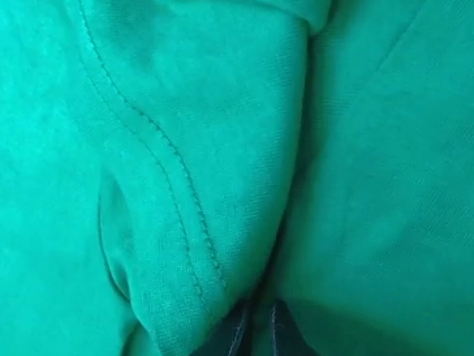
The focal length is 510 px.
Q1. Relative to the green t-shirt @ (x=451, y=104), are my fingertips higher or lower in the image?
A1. lower

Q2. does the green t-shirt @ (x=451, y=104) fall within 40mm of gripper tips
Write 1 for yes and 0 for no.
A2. 0

